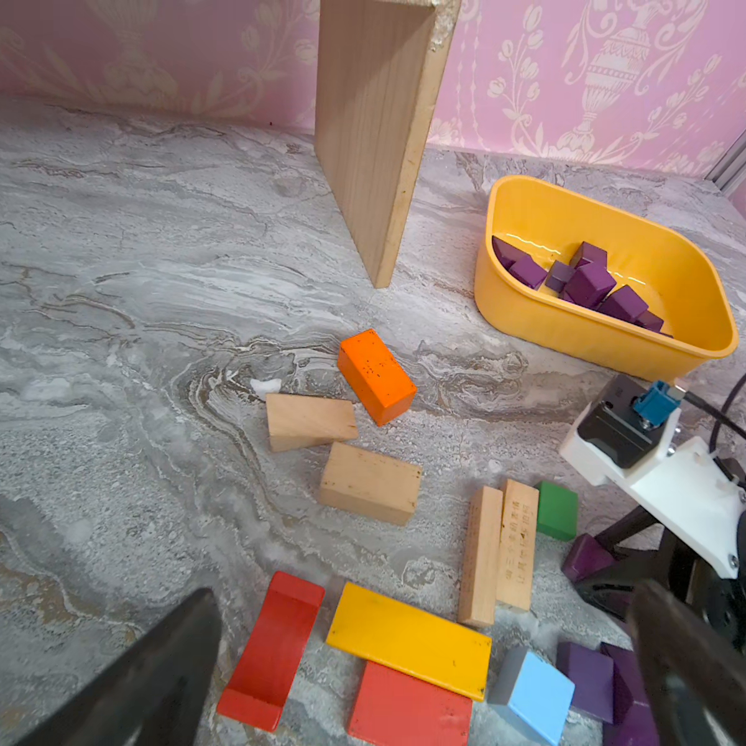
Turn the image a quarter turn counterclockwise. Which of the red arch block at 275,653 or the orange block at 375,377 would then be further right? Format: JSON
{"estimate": "the red arch block"}
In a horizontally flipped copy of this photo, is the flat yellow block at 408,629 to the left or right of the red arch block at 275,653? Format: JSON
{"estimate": "left"}
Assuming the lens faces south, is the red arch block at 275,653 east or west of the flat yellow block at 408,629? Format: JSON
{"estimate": "east"}
